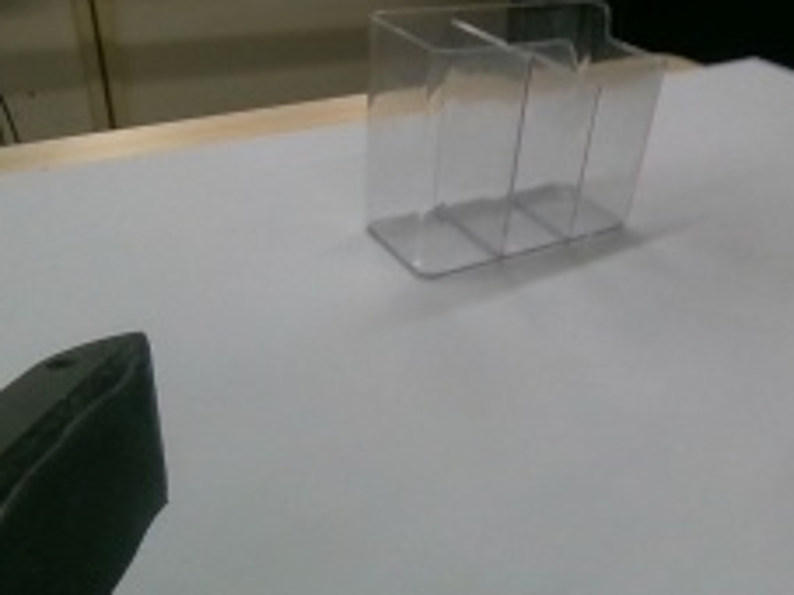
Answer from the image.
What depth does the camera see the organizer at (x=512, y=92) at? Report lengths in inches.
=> about 11.8 in
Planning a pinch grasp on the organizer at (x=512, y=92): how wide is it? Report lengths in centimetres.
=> about 12.9 cm
